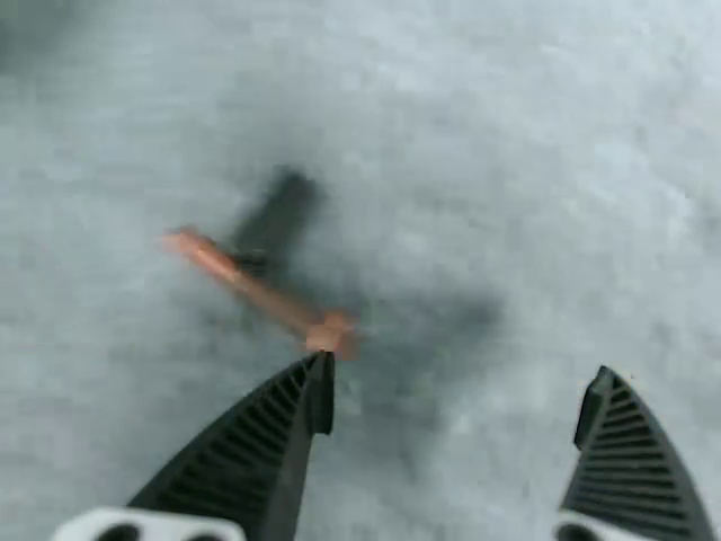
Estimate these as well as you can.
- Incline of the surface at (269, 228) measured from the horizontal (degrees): 5
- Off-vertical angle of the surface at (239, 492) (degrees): 39
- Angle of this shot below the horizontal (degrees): 66
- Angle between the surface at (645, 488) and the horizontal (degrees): 49
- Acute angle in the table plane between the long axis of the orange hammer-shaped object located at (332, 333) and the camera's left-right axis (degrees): 37
